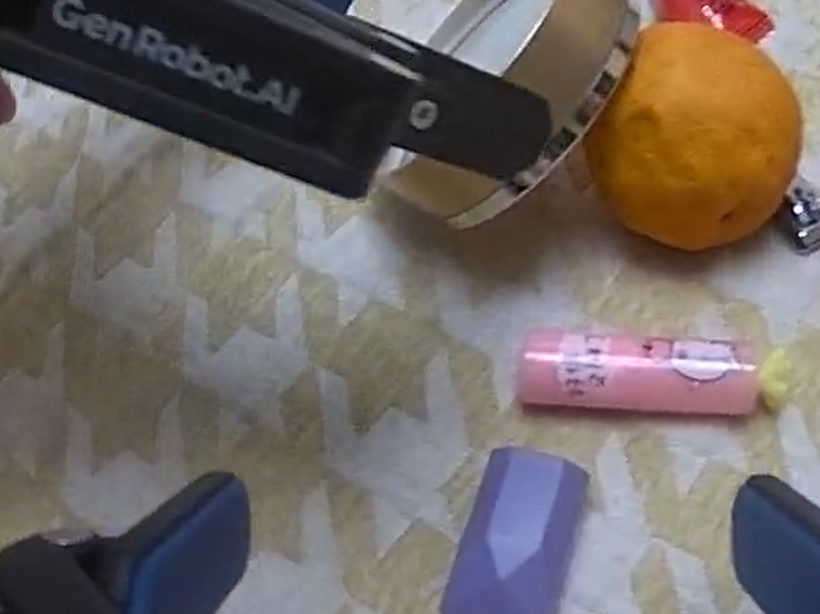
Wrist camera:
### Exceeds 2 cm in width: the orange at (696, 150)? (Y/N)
Y

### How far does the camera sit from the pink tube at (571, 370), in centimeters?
21.5 cm

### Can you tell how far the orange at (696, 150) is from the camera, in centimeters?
21.5 cm

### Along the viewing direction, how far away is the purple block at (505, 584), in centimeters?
19.0 cm

